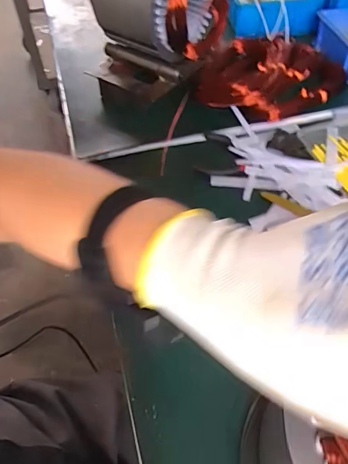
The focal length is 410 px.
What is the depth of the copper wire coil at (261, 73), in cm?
59.2
